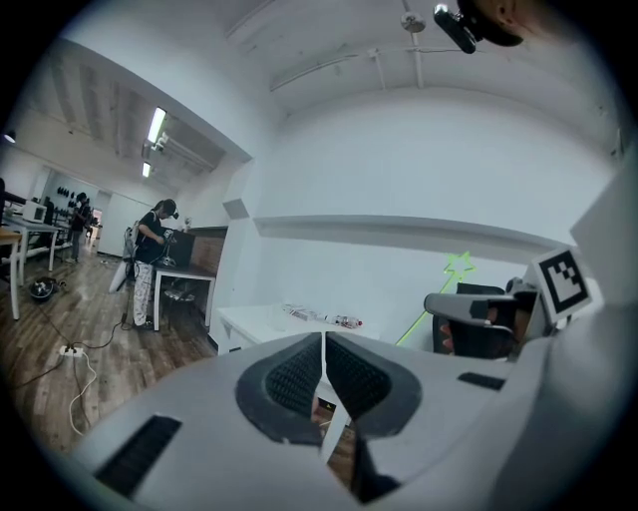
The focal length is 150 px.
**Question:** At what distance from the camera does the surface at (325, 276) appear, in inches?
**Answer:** I'd estimate 44.2 inches.

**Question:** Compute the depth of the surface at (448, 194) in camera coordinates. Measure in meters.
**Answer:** The depth is 0.698 meters.

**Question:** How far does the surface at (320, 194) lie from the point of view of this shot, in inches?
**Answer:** About 43.3 inches from the camera.

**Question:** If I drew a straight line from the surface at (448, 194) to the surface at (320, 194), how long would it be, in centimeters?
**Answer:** I get 86.3 centimeters.

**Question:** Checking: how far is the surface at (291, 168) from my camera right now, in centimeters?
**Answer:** 132.7 centimeters, roughly.

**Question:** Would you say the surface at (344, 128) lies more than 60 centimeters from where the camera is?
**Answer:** yep

